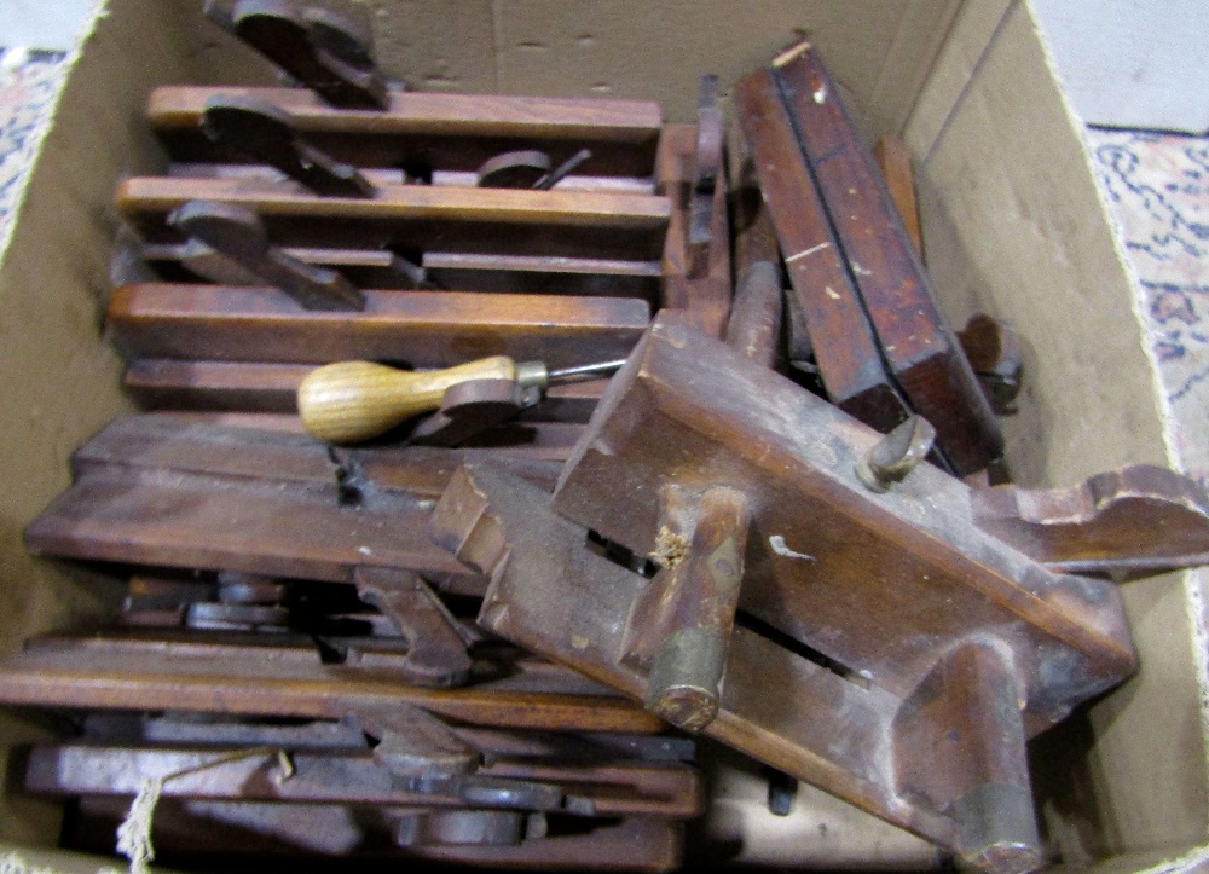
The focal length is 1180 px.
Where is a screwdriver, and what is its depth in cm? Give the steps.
Position in the image: (405, 392)
Edges: (299, 409), (623, 360)
Apparent size = √((623 − 299)² + (409 − 360)²) = 328 px
Actual size ≈ 13.0 cm
Distance from the camera = focal length × actual size / apparent size = 1180 × 13.0 / 328 = 46.8 cm
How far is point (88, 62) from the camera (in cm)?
48.6
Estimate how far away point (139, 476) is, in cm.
47.7
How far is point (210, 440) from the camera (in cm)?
48.5
